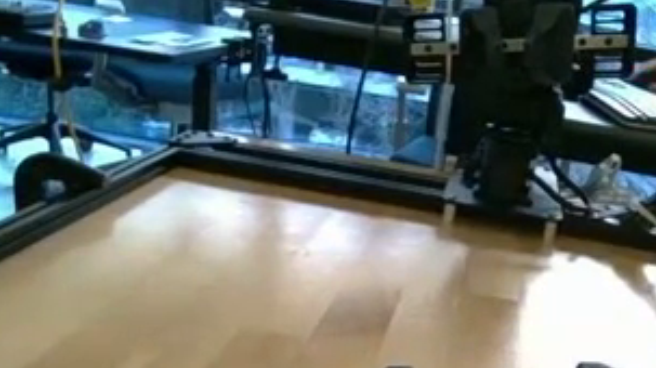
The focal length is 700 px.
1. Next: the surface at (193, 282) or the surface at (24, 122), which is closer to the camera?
the surface at (193, 282)
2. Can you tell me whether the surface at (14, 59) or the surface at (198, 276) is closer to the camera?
the surface at (198, 276)
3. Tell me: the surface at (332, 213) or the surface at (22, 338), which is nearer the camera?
the surface at (22, 338)
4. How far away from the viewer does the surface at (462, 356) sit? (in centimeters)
46.0 cm
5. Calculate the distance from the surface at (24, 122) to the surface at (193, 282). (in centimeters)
356.4 cm
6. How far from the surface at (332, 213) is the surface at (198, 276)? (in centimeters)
20.2 cm
